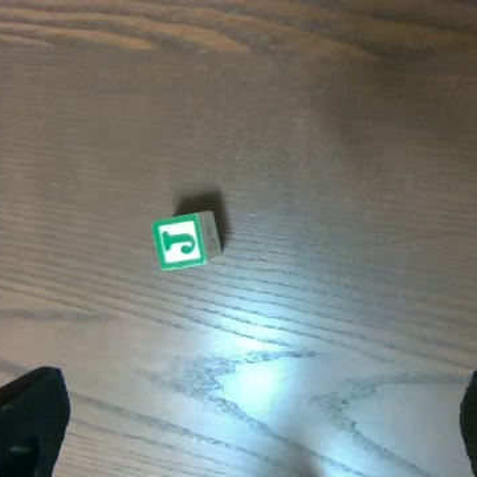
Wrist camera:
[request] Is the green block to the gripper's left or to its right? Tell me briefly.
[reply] Left!
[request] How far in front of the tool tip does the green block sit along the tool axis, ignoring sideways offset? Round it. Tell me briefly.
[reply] Close to 6 in.
